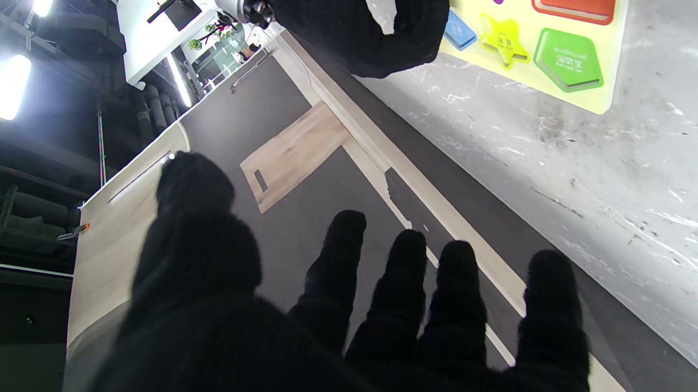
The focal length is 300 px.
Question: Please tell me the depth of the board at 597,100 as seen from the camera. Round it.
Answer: ~8 in

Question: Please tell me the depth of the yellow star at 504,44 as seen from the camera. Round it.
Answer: ~9 in

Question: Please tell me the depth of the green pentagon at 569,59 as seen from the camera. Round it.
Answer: ~7 in

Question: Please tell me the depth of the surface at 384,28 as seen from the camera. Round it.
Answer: ~16 in

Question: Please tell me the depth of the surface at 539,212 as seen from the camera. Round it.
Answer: ~17 in

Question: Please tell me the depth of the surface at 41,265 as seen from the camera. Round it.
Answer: ~77 in

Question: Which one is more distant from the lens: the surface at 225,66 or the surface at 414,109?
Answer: The surface at 225,66

